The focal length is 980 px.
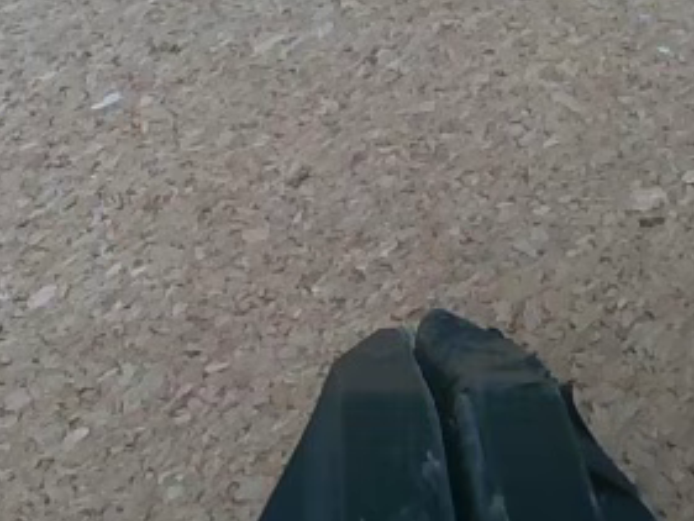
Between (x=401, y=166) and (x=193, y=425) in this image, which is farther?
(x=401, y=166)

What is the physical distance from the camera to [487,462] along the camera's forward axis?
71mm

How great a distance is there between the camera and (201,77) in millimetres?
146

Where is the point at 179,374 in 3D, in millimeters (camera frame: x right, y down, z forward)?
(-19, 13, 113)

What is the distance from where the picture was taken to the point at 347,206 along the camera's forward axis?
126mm

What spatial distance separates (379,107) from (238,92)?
2.1cm

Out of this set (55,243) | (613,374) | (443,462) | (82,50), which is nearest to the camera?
(443,462)

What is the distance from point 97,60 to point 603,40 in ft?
0.251

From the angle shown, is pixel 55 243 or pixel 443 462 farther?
pixel 55 243

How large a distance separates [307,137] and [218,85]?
18 millimetres

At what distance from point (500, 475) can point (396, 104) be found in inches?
3.05

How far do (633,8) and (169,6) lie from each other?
2.85 inches

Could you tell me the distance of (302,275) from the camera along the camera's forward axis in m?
0.120

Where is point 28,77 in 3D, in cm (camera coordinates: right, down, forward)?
(-4.9, -2.8, 15.1)

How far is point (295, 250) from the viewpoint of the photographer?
12.3 cm

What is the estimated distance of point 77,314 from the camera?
0.395 ft

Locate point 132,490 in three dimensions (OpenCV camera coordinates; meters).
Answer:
(-0.023, 0.025, 0.104)

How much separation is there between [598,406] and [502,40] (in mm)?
62

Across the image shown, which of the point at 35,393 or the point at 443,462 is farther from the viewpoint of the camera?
the point at 35,393

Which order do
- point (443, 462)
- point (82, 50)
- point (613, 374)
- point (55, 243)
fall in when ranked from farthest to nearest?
1. point (82, 50)
2. point (55, 243)
3. point (613, 374)
4. point (443, 462)

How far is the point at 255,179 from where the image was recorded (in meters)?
0.131

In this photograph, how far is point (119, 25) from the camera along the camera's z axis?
0.512 ft

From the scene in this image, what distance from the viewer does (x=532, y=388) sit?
0.081 m
